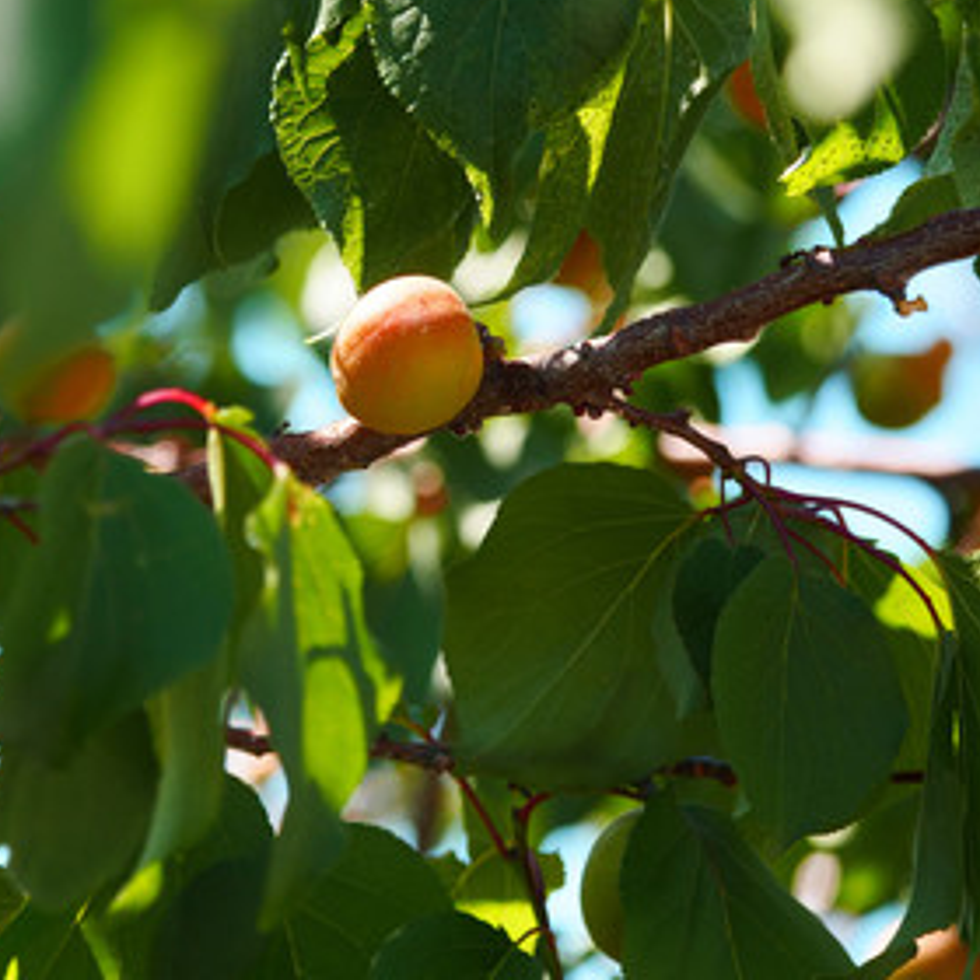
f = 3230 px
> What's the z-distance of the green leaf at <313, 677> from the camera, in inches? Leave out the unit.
28.1
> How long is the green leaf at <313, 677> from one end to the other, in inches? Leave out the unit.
3.7
